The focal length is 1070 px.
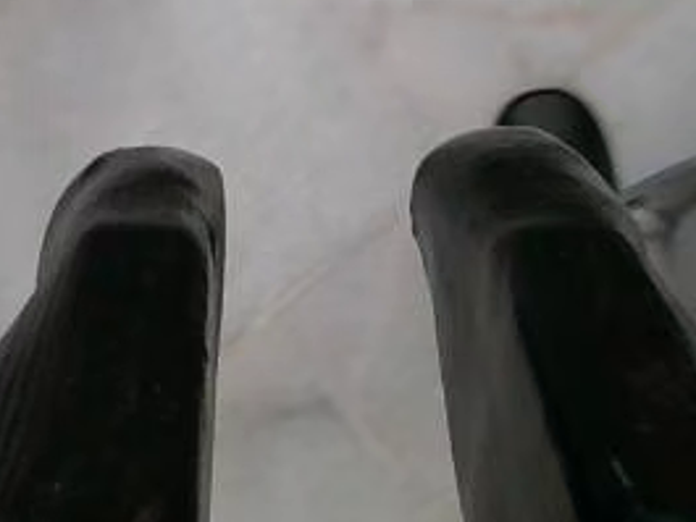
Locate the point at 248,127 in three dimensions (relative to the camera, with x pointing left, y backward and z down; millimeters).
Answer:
(61, -642, -82)

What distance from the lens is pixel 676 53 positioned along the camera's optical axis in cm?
61.6

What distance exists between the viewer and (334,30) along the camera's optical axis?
24.77 inches

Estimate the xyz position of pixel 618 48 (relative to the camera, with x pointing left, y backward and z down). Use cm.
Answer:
(-15.5, -61.7, -12.3)

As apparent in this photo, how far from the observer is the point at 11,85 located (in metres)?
0.649

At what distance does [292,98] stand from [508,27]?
133 millimetres

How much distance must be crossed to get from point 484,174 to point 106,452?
0.142 feet

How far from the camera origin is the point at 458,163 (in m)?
0.095

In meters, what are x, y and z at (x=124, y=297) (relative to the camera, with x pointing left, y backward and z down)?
(0.014, -0.069, 0.002)

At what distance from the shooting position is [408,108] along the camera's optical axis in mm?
632

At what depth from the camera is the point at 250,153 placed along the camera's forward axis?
64.4cm

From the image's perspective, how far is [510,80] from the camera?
62.5 cm

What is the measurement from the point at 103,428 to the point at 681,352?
0.035 metres

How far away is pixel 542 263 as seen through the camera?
0.073 m

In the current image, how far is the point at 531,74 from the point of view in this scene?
0.623 metres
